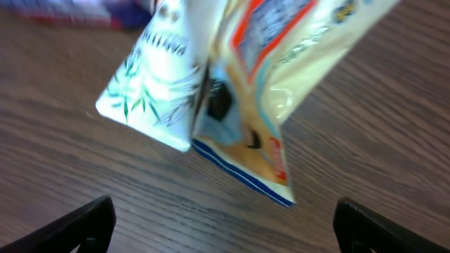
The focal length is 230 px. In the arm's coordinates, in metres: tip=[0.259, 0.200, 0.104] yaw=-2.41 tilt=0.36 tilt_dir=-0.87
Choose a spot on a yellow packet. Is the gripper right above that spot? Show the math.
Yellow packet: pixel (260, 58)
Going straight down, the gripper lands at: (221, 155)
Offset right in the picture ≈ 0.030 m
Offset up in the picture ≈ 0.083 m
Picture right, in the arm's axes = (cos(yaw), sin(yaw)) = (cos(-2.41), sin(-2.41)) = (-0.744, -0.668)
Picture up, in the arm's axes = (-sin(yaw), cos(yaw)) = (0.668, -0.744)
Move = offset right × picture right + offset up × picture up = 0.030 × (-0.744, -0.668) + 0.083 × (0.668, -0.744) = (0.033, -0.082) m
New position = tip + move = (0.259, 0.200) + (0.033, -0.082) = (0.292, 0.118) m
Distance to move = √(0.033² + (-0.082)²) = 0.088 m
Lined up (within 0.02 m)? 0.088 ≥ 0.02, so no
